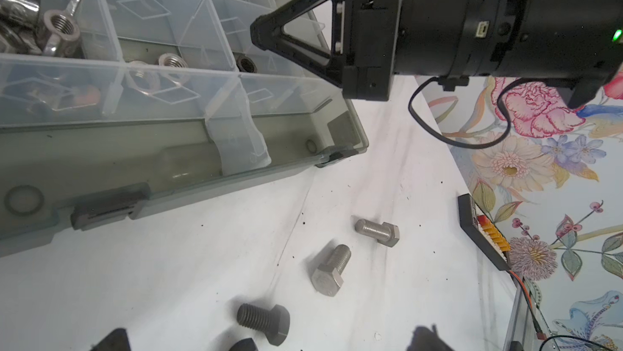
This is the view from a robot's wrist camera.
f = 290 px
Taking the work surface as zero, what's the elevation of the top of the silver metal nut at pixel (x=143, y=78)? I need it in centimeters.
Its top is 6.0 centimetres up.
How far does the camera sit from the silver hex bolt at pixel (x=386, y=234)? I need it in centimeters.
Its depth is about 31.4 centimetres.
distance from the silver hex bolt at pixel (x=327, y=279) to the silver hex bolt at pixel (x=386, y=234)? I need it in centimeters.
Around 11.3 centimetres, point to point.
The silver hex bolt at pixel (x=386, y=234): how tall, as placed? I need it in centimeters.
I'd say 2.4 centimetres.
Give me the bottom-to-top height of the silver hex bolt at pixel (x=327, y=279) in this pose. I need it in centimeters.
It's 2.4 centimetres tall.
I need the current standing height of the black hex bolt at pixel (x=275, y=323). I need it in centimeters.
Its top is 1.9 centimetres up.
